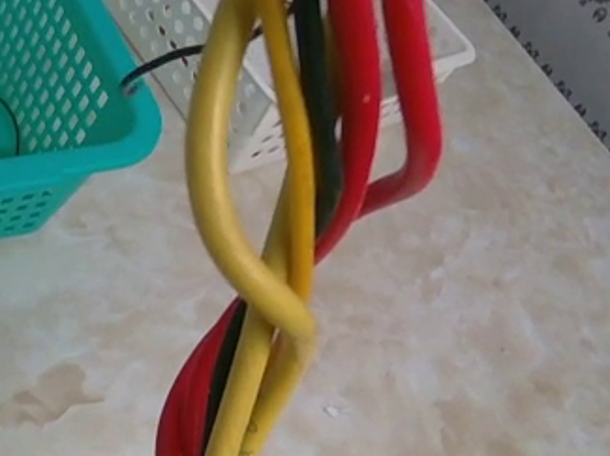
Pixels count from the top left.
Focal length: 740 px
At what distance from the camera does pixel (590, 280) appear?
A) 61.4 centimetres
B) 28.4 centimetres
C) 13.2 centimetres
D) 6.1 centimetres
A)
how far is pixel (590, 280) from pixel (59, 154) in real life
A) 165.4 centimetres
B) 45.1 centimetres
C) 86.4 centimetres
B)
I'm trying to tell which is farther from the camera, pixel (609, 438) or pixel (59, 154).
A) pixel (59, 154)
B) pixel (609, 438)
B)
